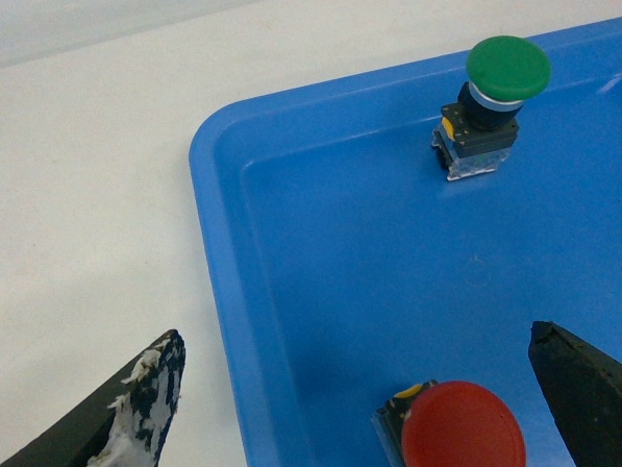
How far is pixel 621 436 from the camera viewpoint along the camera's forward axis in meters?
0.073

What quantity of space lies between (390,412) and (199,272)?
0.410 ft

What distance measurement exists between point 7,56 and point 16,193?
135mm

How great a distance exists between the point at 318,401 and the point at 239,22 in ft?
0.918

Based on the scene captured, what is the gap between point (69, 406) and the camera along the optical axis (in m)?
0.205

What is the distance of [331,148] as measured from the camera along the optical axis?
264 mm

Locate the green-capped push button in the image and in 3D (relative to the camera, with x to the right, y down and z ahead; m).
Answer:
(493, 103), at (0.085, -0.060, 0.194)

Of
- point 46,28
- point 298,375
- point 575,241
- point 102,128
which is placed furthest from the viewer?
point 46,28

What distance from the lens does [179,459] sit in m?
0.191

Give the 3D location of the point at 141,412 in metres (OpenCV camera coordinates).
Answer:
(-0.032, 0.034, 0.079)

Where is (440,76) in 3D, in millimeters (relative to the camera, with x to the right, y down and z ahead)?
(77, -93, 251)

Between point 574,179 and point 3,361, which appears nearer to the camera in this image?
point 3,361

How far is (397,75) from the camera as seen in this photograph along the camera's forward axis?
0.251m

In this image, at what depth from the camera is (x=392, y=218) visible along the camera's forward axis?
0.241m

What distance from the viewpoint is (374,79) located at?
0.250 m

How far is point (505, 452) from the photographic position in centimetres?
12.2

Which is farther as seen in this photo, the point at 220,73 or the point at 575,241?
the point at 220,73

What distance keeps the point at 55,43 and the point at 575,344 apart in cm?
39.1
